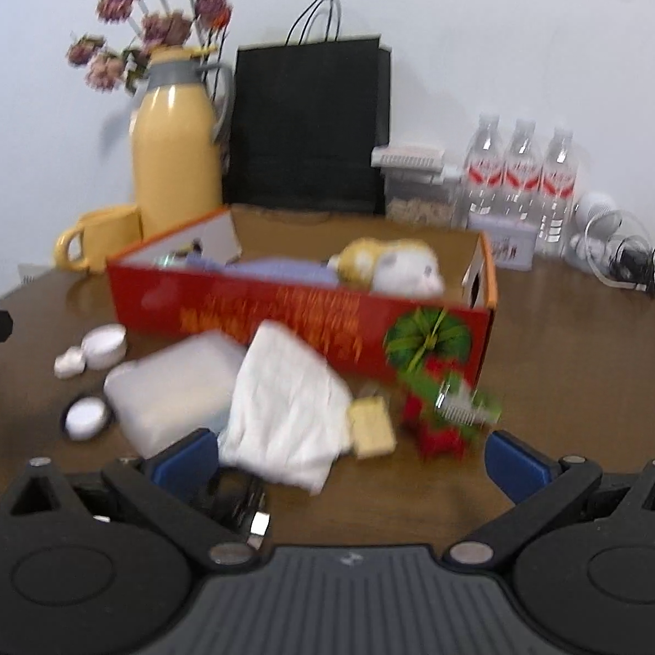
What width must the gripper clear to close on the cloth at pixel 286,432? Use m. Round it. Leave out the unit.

0.07

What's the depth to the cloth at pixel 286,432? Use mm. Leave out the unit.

211

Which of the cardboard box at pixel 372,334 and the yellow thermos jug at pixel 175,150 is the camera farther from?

yellow thermos jug

